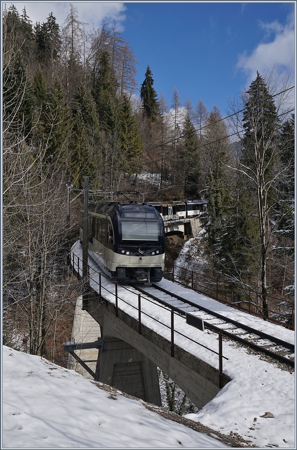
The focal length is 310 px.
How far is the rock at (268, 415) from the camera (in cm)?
500.4
